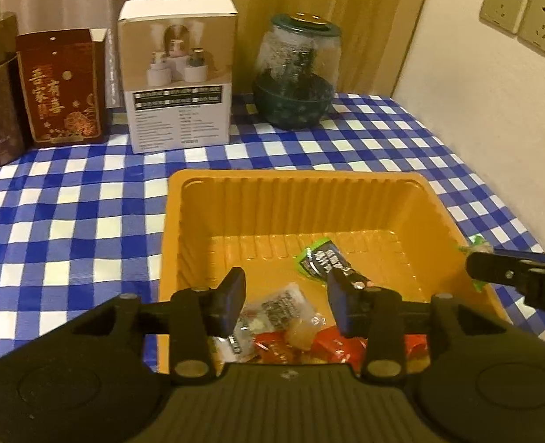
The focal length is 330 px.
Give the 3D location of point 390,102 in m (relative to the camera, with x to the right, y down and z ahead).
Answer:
(0.250, -0.250, 0.627)

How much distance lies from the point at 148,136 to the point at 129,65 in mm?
101

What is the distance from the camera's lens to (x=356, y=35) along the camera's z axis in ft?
1.687

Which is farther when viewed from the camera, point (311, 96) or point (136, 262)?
point (311, 96)

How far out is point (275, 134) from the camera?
0.471m

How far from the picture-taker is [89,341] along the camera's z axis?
2.58 inches

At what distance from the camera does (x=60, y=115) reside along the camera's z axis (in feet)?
1.144

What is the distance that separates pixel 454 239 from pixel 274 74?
312mm

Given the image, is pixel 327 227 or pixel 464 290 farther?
pixel 327 227

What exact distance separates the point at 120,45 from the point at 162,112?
4.03 inches

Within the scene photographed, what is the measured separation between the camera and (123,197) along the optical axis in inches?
13.63

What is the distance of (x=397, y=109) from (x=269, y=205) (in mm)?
443

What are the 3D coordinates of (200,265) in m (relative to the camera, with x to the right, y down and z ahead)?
(-0.063, 0.039, 0.282)

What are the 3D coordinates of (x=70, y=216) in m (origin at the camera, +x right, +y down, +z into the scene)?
(-0.223, -0.001, 0.312)

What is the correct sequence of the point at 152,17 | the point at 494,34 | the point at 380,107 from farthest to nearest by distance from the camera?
the point at 380,107
the point at 494,34
the point at 152,17

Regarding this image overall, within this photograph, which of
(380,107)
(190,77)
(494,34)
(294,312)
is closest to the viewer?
(294,312)

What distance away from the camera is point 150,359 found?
23.4 cm

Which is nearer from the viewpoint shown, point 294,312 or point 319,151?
point 294,312

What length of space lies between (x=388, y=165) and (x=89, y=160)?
42.0cm

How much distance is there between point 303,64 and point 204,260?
282 mm

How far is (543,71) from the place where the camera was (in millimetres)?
319

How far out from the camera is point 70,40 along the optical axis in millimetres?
284

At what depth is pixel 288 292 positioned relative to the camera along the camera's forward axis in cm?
27.1
